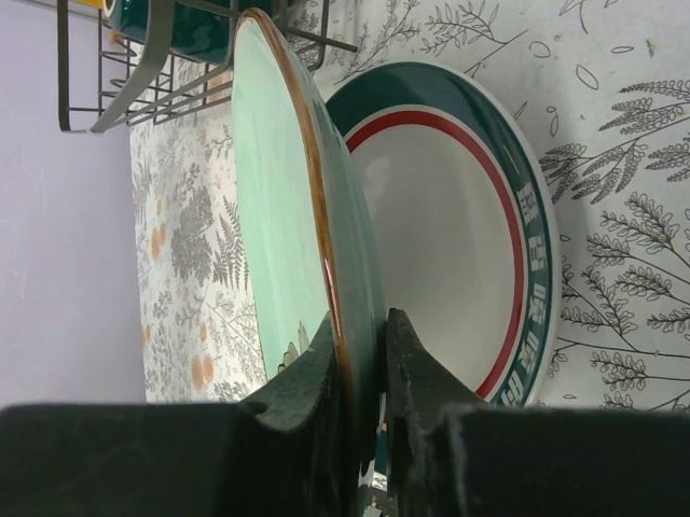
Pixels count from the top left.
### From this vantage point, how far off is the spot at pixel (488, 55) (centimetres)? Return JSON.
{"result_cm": 19.9}

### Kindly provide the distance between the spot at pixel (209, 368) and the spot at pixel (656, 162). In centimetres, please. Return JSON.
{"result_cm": 44.7}

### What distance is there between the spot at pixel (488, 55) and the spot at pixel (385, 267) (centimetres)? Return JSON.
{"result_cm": 11.6}

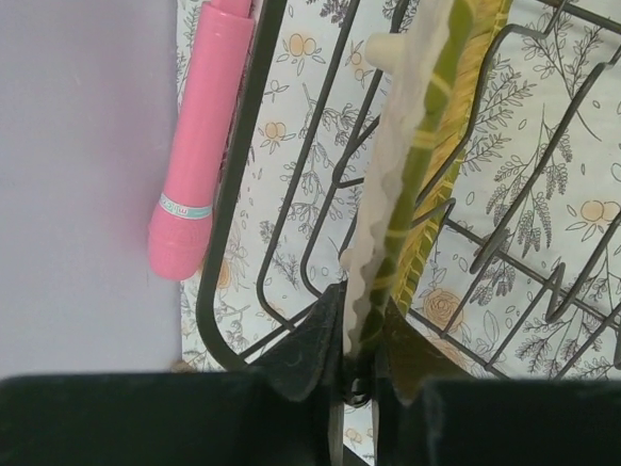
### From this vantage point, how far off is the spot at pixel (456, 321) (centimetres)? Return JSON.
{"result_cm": 27.0}

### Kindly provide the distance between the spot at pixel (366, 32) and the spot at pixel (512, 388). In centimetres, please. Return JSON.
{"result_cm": 25.2}

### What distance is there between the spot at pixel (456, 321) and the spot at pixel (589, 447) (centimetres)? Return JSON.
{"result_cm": 25.6}

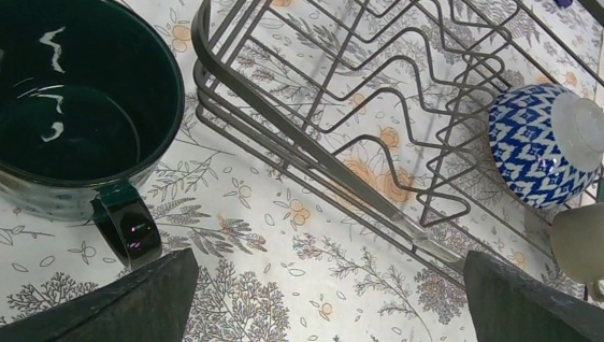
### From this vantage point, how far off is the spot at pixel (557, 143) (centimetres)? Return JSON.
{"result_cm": 35.7}

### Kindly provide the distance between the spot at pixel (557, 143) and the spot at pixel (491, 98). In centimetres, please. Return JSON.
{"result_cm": 10.1}

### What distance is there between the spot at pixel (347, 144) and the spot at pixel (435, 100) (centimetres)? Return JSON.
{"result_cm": 11.1}

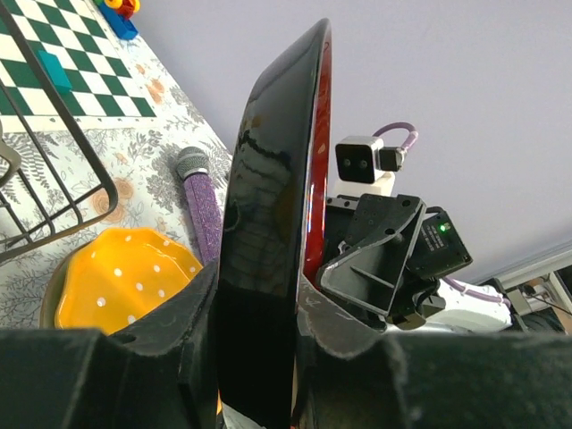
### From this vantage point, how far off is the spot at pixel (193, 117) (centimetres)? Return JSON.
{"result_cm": 71.2}

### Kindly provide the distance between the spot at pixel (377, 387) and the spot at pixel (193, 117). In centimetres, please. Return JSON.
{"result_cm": 72.4}

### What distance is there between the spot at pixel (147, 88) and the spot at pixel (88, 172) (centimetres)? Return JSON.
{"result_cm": 26.0}

